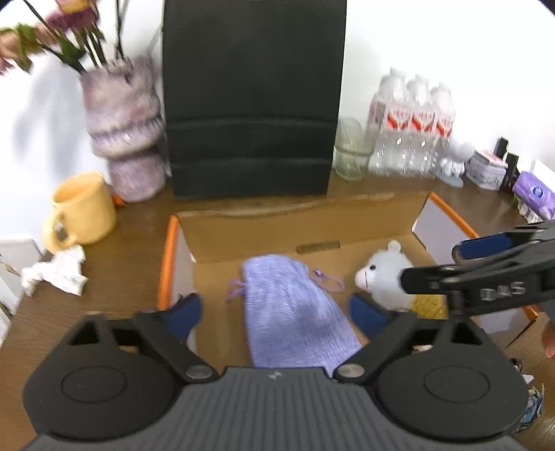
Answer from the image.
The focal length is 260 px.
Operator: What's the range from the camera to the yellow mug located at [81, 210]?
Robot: Somewhere near 28.6 centimeters.
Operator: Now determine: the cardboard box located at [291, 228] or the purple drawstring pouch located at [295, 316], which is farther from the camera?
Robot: The cardboard box is more distant.
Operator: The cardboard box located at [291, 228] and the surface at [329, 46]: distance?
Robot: Looks like 25.4 centimeters.
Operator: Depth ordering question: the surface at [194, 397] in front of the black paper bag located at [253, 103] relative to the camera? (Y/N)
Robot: Y
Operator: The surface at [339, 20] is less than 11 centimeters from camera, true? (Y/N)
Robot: N
